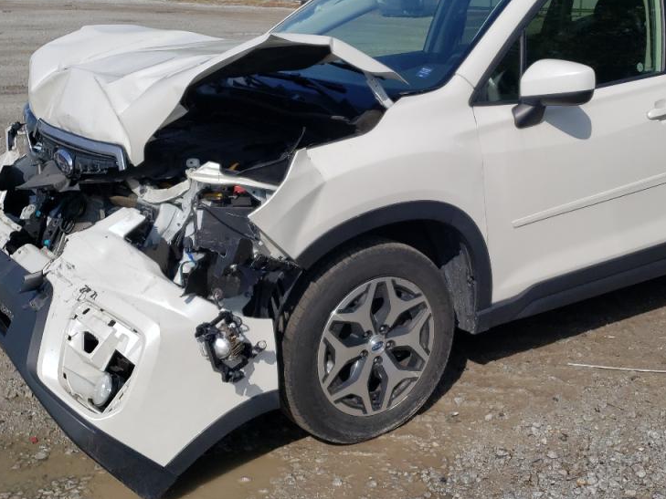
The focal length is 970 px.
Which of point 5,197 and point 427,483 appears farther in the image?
point 5,197

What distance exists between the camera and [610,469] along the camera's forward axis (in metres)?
3.79

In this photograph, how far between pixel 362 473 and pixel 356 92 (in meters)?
1.60

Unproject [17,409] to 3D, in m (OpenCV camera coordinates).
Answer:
(-1.37, 0.70, 4.43)

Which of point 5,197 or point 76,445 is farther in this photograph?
point 5,197

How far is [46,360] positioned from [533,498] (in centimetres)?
184

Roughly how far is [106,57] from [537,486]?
290 centimetres

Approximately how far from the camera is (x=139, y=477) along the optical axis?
3.41m

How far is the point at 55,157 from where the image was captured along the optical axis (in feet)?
13.6

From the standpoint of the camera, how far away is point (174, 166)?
12.9 feet

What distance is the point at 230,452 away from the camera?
404 cm

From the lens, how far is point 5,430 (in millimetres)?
4260

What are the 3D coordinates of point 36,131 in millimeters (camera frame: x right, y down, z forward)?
(-1337, -536, 4555)

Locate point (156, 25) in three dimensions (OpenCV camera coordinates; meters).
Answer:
(-5.71, -7.33, 32.26)

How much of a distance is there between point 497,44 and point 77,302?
6.47ft

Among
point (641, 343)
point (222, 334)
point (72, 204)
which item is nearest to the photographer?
point (222, 334)

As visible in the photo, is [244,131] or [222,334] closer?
[222,334]

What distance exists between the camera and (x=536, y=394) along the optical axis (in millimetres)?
4427

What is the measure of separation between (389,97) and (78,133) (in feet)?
4.09

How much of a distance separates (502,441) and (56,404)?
5.78ft

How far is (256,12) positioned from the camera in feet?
142

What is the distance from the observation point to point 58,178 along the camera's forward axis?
4.02m

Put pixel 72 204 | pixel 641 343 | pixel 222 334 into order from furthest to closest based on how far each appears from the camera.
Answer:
pixel 641 343
pixel 72 204
pixel 222 334
